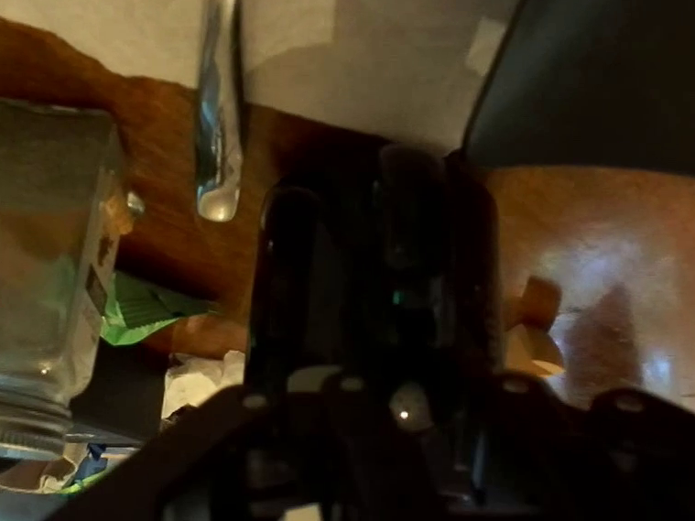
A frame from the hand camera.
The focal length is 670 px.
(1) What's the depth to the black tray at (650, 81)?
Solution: 13.9 cm
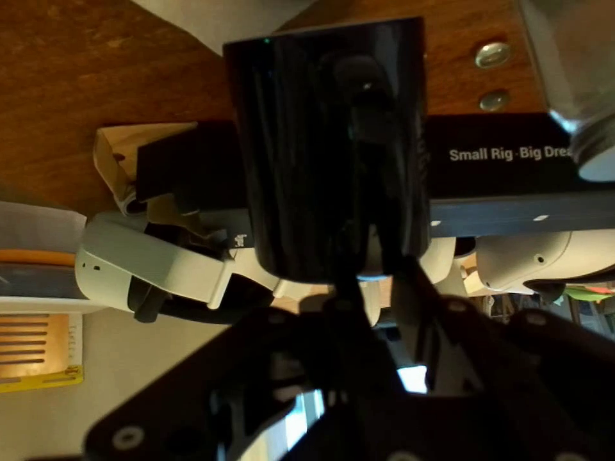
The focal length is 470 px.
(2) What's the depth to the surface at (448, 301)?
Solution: 13.0 cm
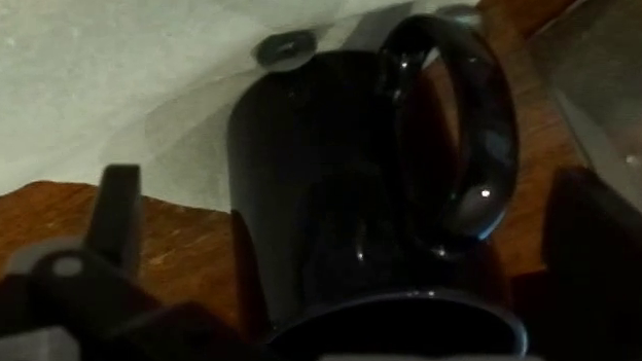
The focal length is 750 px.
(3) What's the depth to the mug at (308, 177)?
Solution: 23.2 cm
